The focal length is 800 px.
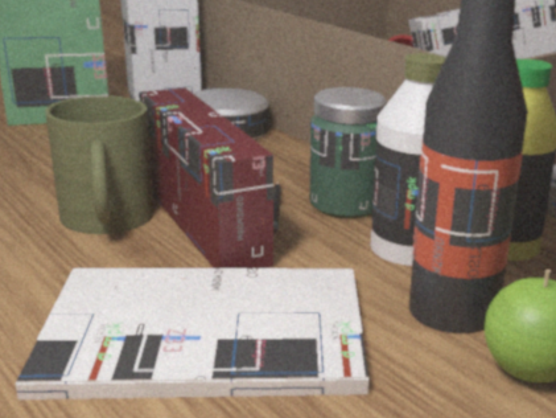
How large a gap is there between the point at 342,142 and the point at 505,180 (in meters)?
0.186

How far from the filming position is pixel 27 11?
2.670 ft

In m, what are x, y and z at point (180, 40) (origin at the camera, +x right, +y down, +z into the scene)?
(-0.101, -0.178, 0.883)

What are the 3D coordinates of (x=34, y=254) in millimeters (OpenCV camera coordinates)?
(-169, 33, 593)

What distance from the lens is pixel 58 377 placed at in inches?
17.25

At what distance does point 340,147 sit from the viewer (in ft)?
2.034

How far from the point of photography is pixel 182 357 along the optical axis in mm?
453

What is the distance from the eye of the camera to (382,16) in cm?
108.5

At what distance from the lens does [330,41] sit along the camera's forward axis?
0.754 metres

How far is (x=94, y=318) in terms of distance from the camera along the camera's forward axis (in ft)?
1.616

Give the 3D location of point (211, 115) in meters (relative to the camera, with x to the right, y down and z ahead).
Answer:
(-0.048, -0.069, 0.614)

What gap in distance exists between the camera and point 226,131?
22.86 inches

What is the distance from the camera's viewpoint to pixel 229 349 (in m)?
0.460
